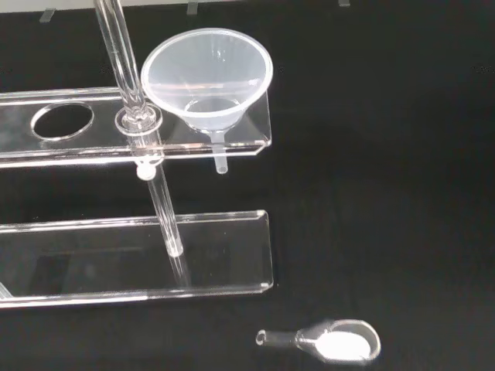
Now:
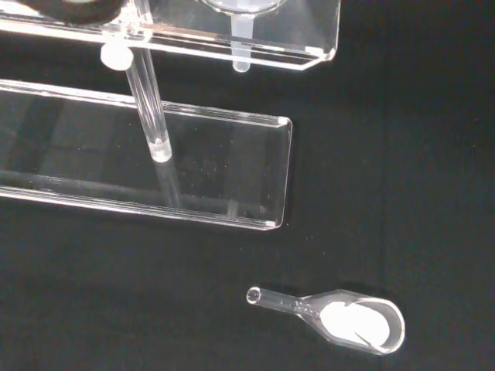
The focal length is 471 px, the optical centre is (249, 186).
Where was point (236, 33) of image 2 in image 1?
[214, 142]
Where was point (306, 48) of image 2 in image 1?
[255, 141]
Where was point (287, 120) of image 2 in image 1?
[263, 211]
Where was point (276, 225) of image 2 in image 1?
[269, 285]
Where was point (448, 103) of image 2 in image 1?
[378, 182]
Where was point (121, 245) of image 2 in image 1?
[154, 322]
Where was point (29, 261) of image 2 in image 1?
[84, 347]
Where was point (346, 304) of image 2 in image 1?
[331, 329]
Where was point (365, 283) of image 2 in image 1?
[344, 316]
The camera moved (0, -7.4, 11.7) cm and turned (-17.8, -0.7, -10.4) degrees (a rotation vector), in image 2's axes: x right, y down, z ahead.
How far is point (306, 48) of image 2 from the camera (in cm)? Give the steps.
Match in image 1: (255, 141)
Lens distortion: small
Corrected for the turn = (255, 141) rotated by (17.8, 0.7, 10.4) degrees = (284, -13)
Disparity in y = -13 - 48 = -61 px
Pixels from centre = -13 - 186 = -199 px
Depth = (focal length · move down - pixels from centre · move ahead) / disparity = (471 · (-7.4) - (-199) · 11.7) / (-61) = (-3485.4 - (-2328.3)) / (-61) = -1157.1 / (-61) = 19.0 cm
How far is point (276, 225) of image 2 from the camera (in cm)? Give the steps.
Match in image 1: (269, 285)
Lens distortion: small
Corrected for the turn = (269, 285) rotated by (17.8, 0.7, 10.4) degrees = (270, 140)
Disparity in y = 140 - 225 = -85 px
Pixels from centre = 140 - 186 = -46 px
Depth = (focal length · move down - pixels from centre · move ahead) / disparity = (471 · (-7.4) - (-46) · 11.7) / (-85) = (-3485.4 - (-538.2)) / (-85) = -2947.2 / (-85) = 34.7 cm
